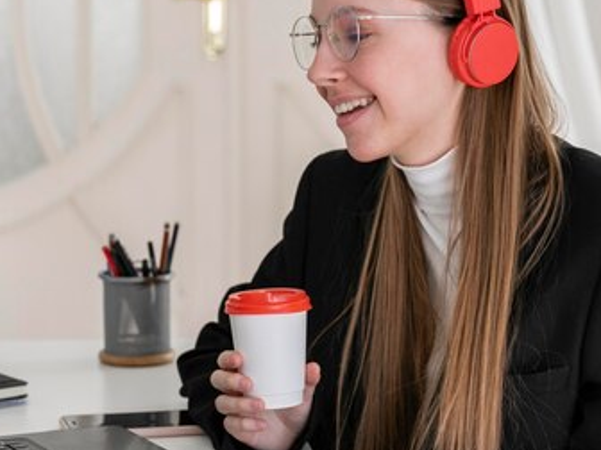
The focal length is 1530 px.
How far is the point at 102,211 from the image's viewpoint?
13.4 ft

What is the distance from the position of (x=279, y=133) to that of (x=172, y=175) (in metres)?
0.31

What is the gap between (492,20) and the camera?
5.25ft

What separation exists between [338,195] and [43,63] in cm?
227

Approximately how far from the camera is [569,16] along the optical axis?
3.82m

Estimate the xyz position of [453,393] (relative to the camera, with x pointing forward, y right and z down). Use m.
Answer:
(1.57, 0.15, 0.17)

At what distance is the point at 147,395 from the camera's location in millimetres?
1801

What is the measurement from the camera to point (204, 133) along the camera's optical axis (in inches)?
161

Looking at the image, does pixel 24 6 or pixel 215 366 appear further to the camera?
pixel 24 6

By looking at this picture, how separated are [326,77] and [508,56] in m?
0.19

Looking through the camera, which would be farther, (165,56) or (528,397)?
(165,56)

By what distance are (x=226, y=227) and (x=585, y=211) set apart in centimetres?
256

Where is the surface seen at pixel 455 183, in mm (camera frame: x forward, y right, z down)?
(1688, 169, -46)

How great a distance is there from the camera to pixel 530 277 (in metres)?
1.60

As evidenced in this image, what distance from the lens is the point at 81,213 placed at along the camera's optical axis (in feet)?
13.4

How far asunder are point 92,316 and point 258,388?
272 centimetres

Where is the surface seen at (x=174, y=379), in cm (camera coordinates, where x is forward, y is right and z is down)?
(189, -16, 19)

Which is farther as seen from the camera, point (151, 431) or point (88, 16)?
point (88, 16)

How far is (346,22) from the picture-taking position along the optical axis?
163cm

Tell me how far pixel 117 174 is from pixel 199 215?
0.25 m

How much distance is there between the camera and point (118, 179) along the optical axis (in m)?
4.08
